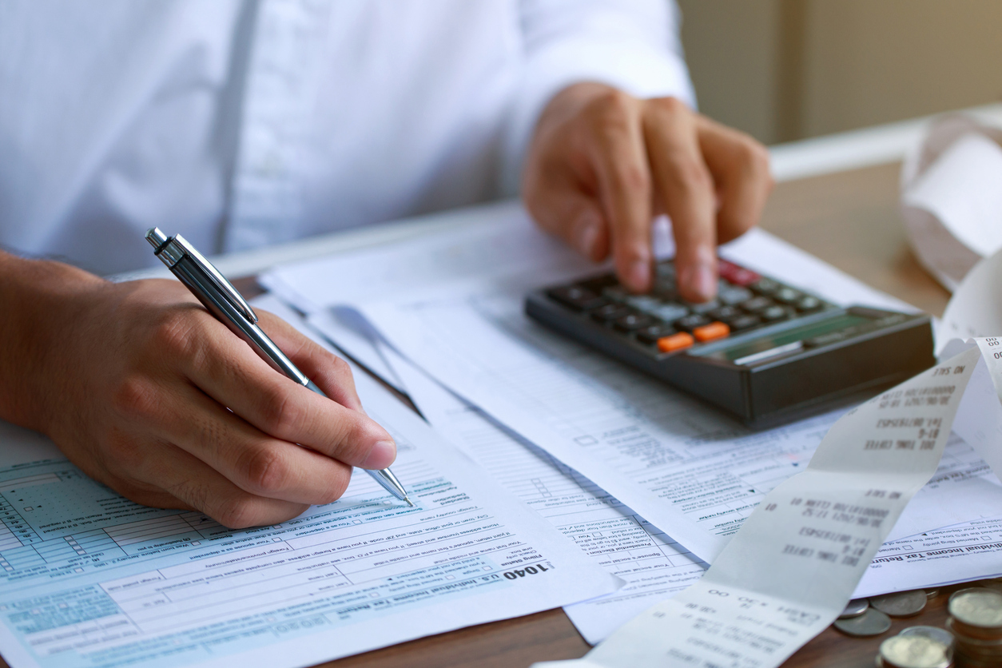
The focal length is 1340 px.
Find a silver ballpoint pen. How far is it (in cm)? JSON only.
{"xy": [239, 320], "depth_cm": 45.8}
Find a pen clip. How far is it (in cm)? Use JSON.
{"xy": [201, 265], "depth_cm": 45.3}
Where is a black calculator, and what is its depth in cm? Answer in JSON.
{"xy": [741, 340], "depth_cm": 55.1}
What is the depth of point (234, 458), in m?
0.443
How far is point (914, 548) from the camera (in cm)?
44.3
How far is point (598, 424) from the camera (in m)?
0.529
